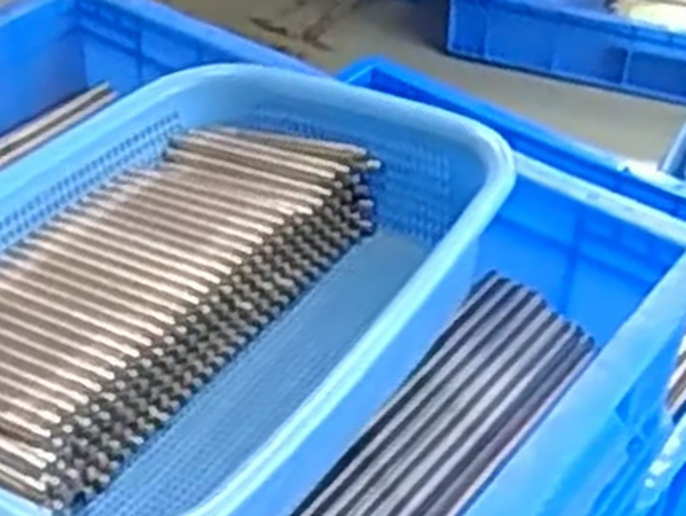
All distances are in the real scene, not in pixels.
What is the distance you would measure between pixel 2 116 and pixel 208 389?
0.239 meters

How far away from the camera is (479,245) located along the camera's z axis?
0.562 m

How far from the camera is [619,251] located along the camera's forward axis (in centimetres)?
54.5

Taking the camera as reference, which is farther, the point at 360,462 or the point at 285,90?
the point at 285,90

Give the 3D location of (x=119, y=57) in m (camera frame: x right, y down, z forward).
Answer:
(-0.129, -0.116, 0.675)

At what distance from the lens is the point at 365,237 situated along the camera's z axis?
599mm

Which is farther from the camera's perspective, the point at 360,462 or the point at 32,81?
the point at 32,81

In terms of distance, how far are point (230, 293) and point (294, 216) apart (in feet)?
0.193

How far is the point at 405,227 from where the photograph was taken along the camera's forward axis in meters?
0.598

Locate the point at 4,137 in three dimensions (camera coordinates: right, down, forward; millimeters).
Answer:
(-194, -68, 669)

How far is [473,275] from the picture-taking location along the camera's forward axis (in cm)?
56.9

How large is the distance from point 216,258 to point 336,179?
80 millimetres

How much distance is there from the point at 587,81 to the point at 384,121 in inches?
40.89

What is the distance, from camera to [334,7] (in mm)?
1708

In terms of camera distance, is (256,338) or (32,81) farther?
(32,81)

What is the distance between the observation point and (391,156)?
0.581 meters

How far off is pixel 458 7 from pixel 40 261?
1.140 m

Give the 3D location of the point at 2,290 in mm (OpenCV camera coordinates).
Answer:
(-147, 14, 509)

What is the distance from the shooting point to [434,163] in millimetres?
572

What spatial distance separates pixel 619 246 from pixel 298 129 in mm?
166

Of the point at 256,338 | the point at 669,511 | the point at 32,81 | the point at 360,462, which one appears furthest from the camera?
the point at 669,511

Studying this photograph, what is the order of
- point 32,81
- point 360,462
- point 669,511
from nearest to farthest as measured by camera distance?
1. point 360,462
2. point 32,81
3. point 669,511

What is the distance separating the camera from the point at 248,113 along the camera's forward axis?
0.610 meters
